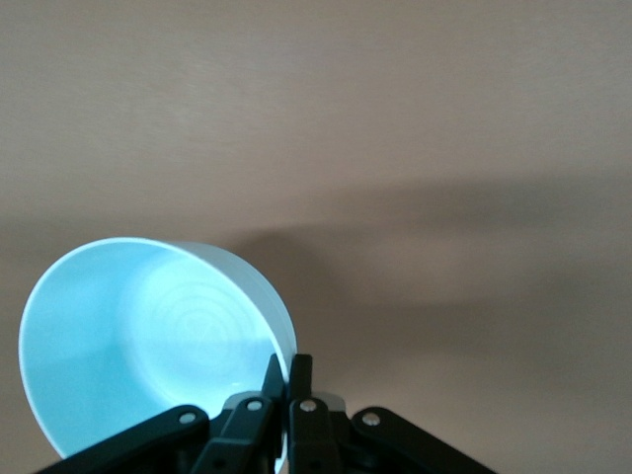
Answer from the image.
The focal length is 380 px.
Operator: How far from the surface at (604,316) is the surface at (469,437)?
Options: 21.3 cm | 11.4 cm
Robot: 11.4 cm
Operator: Any idea how far the surface at (334,425) is from the surface at (601,130)?
Options: 39.6 cm | 140.5 cm | 21.0 cm | 74.6 cm
Robot: 21.0 cm
Operator: what depth is the bowl near (148,337) at
Options: 40.1 cm | 18.7 cm
Robot: 18.7 cm
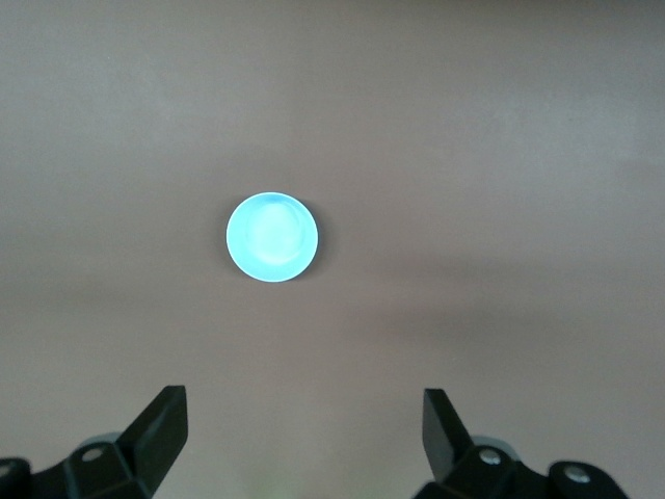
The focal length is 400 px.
Operator: How far from the light blue bowl near (272,235) is the surface at (628,104)?
Options: 29.3 cm | 52.9 cm
Robot: 52.9 cm
Operator: Any idea how far the surface at (186,169) is from the surface at (562,271)?
Options: 56.3 cm | 119.1 cm | 252.1 cm | 26.6 cm
Robot: 56.3 cm
Operator: what depth is the light blue bowl near (272,235) at
Options: 57.2 cm | 116.9 cm
Robot: 57.2 cm
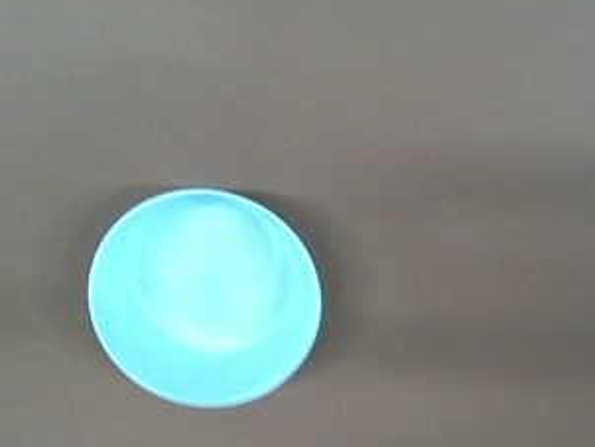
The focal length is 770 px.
Operator: How far from the surface at (184,16) is the blue bowl near (205,298)?
Options: 32.5 cm | 15.3 cm | 7.2 cm
Robot: 15.3 cm
Operator: Any idea how far the surface at (107,79) is from the surface at (337,136)?
Options: 12.5 cm | 20.2 cm
Robot: 12.5 cm
Operator: what depth is the blue bowl near (205,298) at
Options: 465.5 cm | 97.0 cm | 212.6 cm | 44.3 cm
Robot: 44.3 cm
